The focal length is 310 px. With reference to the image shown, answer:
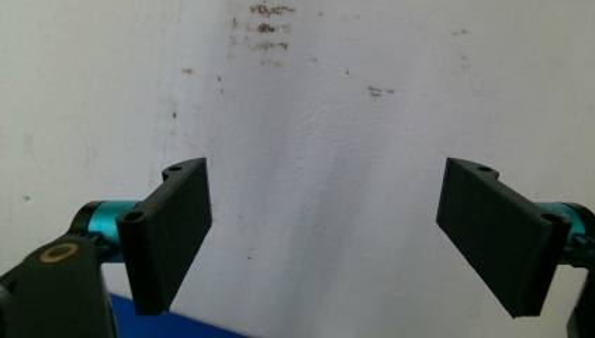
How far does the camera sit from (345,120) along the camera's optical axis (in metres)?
0.199

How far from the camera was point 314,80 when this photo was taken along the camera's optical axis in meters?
0.197

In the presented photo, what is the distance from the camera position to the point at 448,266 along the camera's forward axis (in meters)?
0.204

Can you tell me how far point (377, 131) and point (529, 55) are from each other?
0.316 ft

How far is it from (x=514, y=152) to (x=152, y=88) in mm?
242

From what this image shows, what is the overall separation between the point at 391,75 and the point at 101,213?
17.1cm

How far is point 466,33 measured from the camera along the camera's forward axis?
180 millimetres

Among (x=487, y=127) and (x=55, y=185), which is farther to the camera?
(x=55, y=185)

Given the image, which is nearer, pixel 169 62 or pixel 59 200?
pixel 169 62

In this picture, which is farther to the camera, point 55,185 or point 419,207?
point 55,185

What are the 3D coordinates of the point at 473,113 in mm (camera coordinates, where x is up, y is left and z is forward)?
(34, -108, 187)

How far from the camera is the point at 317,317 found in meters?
0.225

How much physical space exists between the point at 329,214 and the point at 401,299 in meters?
0.078

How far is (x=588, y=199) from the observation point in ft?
0.607

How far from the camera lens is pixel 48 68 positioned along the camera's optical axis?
0.224 m

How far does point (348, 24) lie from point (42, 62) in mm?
222

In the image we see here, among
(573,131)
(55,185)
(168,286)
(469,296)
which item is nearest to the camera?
(168,286)

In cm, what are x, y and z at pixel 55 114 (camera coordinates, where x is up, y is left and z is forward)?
(4.1, 18.3, 22.9)

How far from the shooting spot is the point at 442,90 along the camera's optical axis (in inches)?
7.36

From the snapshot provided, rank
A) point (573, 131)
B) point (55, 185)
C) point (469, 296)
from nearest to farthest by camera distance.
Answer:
1. point (573, 131)
2. point (469, 296)
3. point (55, 185)

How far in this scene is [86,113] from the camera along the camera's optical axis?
0.225 metres

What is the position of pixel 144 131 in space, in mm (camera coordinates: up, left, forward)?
(27, 111, 221)

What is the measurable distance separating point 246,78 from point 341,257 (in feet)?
0.454
